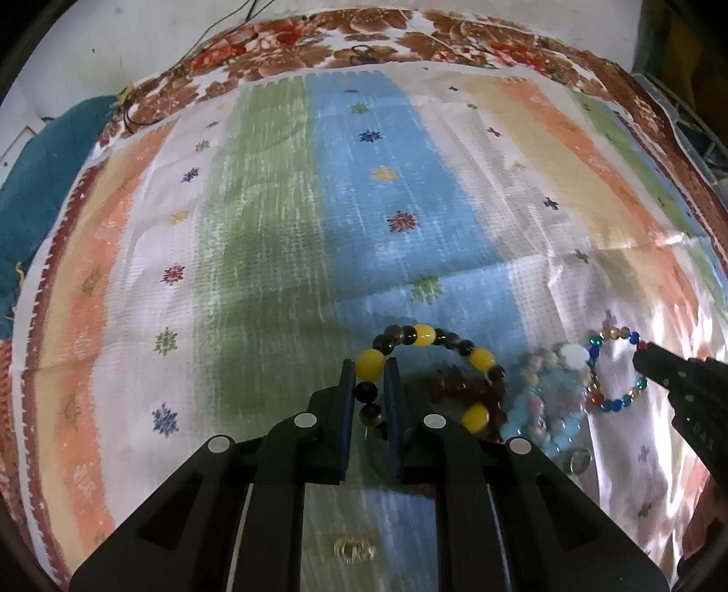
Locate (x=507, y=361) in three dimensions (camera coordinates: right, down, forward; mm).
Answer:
(85, 37, 154)

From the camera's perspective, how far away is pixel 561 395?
0.459 feet

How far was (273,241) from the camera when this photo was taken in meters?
0.195

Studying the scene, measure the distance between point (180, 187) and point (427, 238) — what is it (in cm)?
24.9

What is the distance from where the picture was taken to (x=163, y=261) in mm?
190

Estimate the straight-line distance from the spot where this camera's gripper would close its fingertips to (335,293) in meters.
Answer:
0.065

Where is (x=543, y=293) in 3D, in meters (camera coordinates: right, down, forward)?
(0.122, -0.005, 0.168)

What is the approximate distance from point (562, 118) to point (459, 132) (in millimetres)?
257

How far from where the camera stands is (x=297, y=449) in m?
0.062

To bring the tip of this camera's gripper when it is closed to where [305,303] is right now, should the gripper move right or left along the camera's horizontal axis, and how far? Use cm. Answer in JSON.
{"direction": "left", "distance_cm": 4.0}

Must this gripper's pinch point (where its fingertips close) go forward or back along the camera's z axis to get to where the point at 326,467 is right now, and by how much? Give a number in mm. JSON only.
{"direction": "back", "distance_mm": 70}

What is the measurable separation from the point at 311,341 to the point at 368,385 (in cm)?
6.4

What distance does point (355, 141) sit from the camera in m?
0.241

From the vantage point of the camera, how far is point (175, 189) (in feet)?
0.735

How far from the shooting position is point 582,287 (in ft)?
0.551

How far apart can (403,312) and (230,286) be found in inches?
4.77

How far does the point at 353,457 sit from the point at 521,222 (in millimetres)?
207

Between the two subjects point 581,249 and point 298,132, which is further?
point 298,132

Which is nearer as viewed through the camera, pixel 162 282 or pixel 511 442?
pixel 511 442

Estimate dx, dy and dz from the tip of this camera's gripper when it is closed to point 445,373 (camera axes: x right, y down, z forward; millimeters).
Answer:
(45, 7, 25)

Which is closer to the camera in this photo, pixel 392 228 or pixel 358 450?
pixel 358 450

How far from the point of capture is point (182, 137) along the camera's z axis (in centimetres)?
27.1

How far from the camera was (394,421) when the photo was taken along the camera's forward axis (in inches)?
2.99

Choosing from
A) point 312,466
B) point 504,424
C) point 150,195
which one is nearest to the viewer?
point 312,466

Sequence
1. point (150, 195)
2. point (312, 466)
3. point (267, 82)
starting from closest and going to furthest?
1. point (312, 466)
2. point (150, 195)
3. point (267, 82)

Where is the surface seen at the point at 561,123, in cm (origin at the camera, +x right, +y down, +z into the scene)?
(30.2, -27.8, 29.2)

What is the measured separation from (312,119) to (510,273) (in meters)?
0.259
